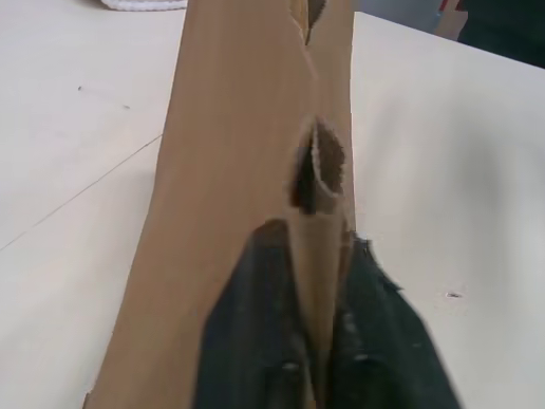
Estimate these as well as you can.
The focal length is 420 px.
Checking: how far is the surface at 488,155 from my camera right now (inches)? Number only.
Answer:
15.9
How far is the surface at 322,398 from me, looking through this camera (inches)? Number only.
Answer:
2.6
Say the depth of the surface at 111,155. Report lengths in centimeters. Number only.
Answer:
31.2
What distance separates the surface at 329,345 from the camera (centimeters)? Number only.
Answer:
6.4
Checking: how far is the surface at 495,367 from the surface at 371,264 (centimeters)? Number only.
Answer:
20.7
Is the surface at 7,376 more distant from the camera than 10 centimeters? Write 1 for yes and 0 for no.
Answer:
1
